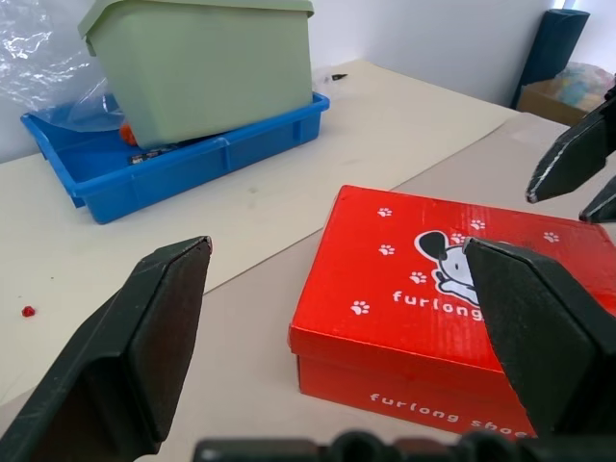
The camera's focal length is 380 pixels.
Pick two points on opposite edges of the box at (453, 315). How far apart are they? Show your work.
Physical span ≈ 16.7 cm
Edges: (435, 427), (471, 204)
Span in pixels = √((471 - 435)² + (427 - 204)²) = 226 px
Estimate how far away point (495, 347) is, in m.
0.087
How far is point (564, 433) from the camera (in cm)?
6.6
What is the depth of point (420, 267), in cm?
25.2
